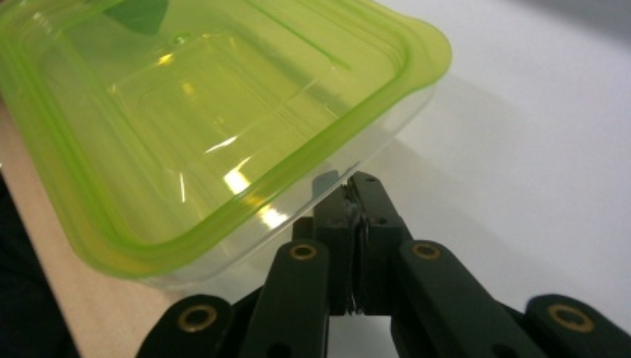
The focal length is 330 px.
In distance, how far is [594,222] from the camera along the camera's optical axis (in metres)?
0.120

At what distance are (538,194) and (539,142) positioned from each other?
0.023m

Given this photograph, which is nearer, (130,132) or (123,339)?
(123,339)

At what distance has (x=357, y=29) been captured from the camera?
171 mm

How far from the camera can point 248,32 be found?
0.184 metres

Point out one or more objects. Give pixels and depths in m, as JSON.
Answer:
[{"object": "green lid", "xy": [222, 127], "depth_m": 0.165}]

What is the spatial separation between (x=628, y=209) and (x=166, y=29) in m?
0.242

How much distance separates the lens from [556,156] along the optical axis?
0.431 ft

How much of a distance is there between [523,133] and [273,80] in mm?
118

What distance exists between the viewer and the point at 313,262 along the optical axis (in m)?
0.067

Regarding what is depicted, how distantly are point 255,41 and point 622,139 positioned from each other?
17.3cm

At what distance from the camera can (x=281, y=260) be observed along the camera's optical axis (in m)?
0.068

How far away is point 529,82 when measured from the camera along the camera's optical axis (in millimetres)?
146

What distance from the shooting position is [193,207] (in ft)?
0.491

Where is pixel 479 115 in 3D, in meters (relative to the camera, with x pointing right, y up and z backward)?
(0.072, 0.028, -0.144)

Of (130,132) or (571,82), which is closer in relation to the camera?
(571,82)

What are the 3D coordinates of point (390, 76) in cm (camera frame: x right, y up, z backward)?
(3.6, 4.9, -15.8)
